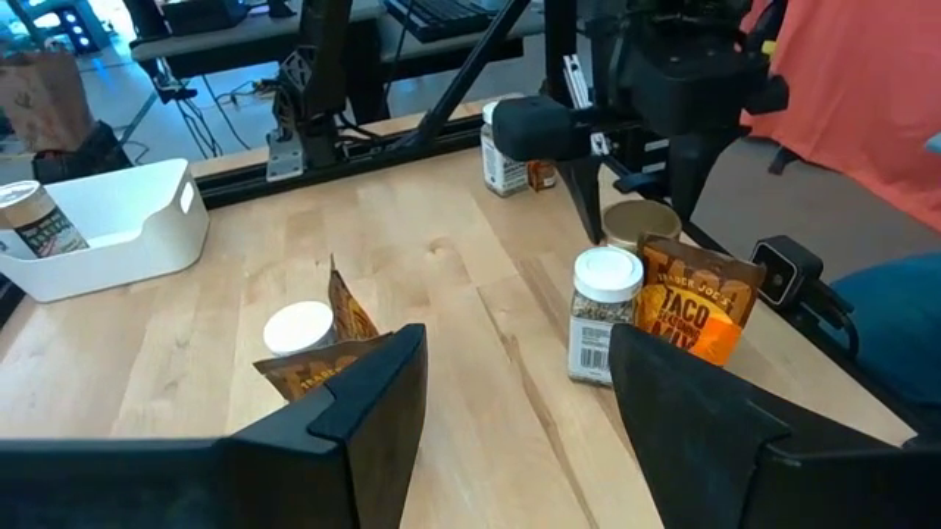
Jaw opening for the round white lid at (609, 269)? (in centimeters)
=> Around 4.2 centimeters
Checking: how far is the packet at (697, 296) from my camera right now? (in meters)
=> Around 0.307 meters
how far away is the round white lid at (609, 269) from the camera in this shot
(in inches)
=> Around 12.3 inches
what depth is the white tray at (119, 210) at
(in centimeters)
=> Around 59.2 centimeters
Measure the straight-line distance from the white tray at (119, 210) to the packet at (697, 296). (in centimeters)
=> Around 66.1 centimeters
